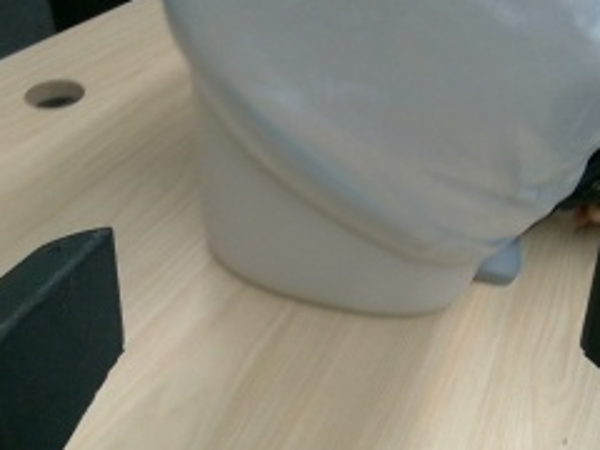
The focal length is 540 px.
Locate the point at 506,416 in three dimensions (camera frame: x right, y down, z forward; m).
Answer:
(0.112, 0.104, 0.293)

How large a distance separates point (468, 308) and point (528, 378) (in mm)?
54

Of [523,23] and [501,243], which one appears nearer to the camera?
[523,23]

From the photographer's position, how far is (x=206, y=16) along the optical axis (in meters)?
0.21

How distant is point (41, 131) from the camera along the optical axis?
43.4 centimetres

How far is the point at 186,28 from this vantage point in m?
0.22

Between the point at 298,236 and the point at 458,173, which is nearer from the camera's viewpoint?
the point at 458,173

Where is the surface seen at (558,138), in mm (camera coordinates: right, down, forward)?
(99, -33, 205)

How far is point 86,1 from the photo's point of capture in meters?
1.37

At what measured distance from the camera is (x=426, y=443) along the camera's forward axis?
27.8 centimetres

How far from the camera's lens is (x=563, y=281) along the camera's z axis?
367mm

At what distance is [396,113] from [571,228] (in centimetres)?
26.1

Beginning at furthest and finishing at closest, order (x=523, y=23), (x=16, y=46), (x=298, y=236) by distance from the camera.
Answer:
1. (x=16, y=46)
2. (x=298, y=236)
3. (x=523, y=23)

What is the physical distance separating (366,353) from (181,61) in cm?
35.6

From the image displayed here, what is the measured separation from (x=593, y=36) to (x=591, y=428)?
216 millimetres

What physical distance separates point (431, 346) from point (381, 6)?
0.21 m

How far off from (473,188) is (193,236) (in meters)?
0.20

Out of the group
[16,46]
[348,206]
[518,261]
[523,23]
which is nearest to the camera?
[523,23]

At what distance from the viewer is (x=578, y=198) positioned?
0.36 metres

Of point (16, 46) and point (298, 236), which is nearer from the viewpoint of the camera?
point (298, 236)

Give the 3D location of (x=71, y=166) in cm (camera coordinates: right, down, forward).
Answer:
(-17.1, -4.4, 40.8)

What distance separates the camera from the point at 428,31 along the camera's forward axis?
7.30 inches

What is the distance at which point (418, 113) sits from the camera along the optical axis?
208 millimetres
